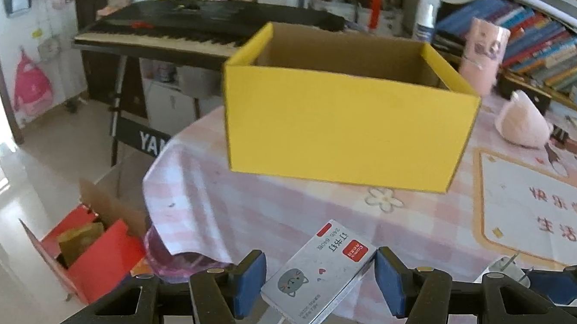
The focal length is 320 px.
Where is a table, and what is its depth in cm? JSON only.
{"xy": [429, 220], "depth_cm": 30.1}
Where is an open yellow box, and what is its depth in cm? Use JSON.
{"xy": [346, 121], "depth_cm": 28.6}
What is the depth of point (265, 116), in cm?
28.7
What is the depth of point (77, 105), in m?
1.889
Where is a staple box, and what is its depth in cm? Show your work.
Position in the image: (316, 279)
Endpoints: (297, 250), (345, 297)
Apparent span = sqrt((345 - 297)**2 + (297 - 250)**2) = 67 px
True span ~ 3.0 cm
Depth = focal length * true span / apparent span = 320 * 3.0 / 67 = 14.3 cm
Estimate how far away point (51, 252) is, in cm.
72.8
